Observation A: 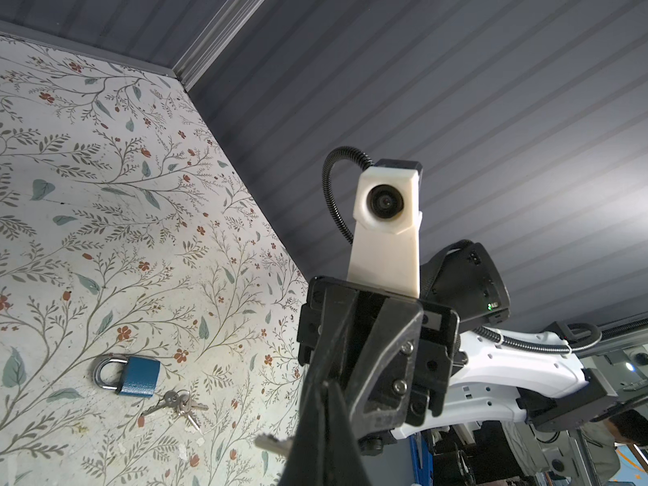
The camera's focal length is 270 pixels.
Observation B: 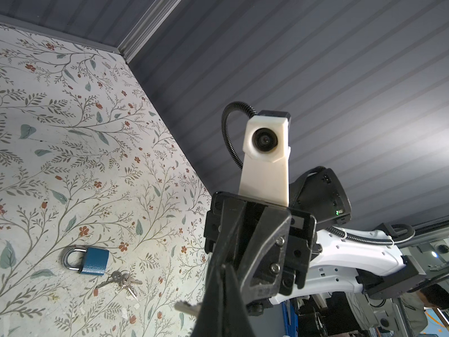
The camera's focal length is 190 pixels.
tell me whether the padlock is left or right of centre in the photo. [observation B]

left

